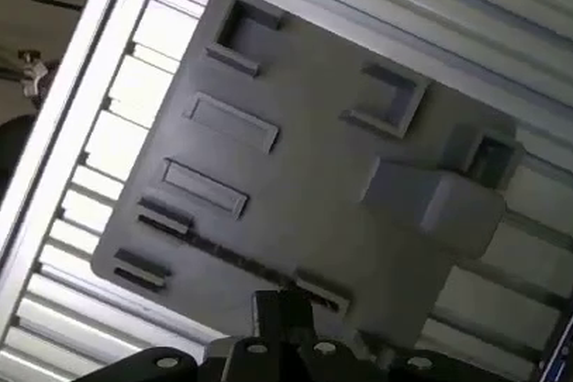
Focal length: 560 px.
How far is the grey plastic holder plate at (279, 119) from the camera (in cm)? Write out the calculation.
Actual size ≈ 21.5 cm
Edge pixels: (154, 126), (452, 263)
Apparent size = √((452 - 154)² + (263 - 126)²) = 328 px
Depth = focal length · actual size / apparent size = 560 · 21.5 / 328 = 36.7 cm
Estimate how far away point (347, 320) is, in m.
0.36
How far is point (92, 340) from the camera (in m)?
0.37
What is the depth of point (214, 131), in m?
0.36
